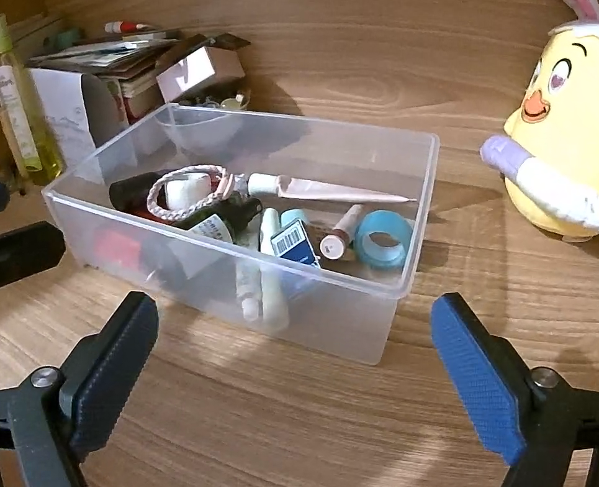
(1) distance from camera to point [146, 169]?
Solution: 13.0 inches
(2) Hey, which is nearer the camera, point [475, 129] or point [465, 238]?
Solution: point [465, 238]
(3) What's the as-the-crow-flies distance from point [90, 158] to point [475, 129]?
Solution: 14.7 inches
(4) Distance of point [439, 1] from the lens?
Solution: 11.6 inches
